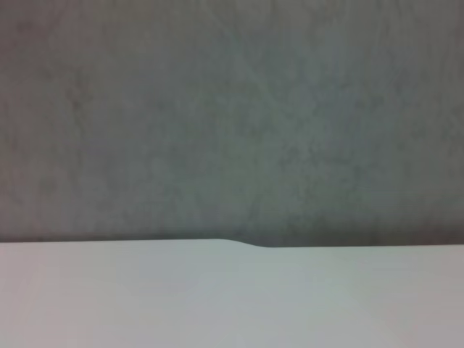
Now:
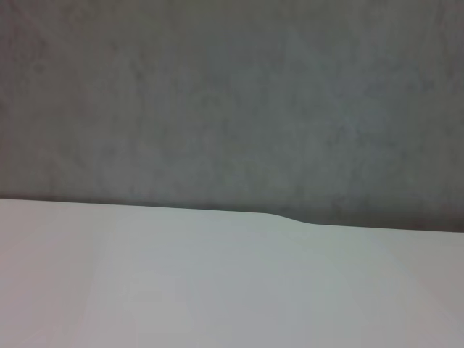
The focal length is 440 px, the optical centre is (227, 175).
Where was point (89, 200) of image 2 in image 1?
[27, 237]
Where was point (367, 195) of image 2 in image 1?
[322, 213]
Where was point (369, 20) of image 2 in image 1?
[311, 36]
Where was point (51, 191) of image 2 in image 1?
out of view
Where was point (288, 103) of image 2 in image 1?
[235, 124]
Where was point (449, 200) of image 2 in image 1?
[404, 213]
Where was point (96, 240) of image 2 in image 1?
[30, 286]
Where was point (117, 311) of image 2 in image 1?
out of view
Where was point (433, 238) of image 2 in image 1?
[390, 253]
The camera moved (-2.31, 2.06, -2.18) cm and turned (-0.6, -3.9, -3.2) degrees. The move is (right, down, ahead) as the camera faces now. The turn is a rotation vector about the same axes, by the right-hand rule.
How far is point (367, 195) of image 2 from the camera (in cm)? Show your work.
Match in image 1: (322, 213)
Lens distortion: small
Corrected for the turn = (322, 213) rotated by (0.6, 3.9, 3.2) degrees = (352, 215)
Disparity in y = 215 - 195 = 20 px
Pixels from centre = 215 - 175 = 40 px
Depth = (focal length × move down - pixels from centre × move ahead) / disparity = (440 × 2.06 - 40 × (-2.18)) / 20 = (906.4 - (-87.2)) / 20 = 993.6 / 20 = 49.7 cm
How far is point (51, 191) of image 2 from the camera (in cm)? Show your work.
Match in image 1: out of view, so can't triangulate
Depth ≈ 48.5 cm
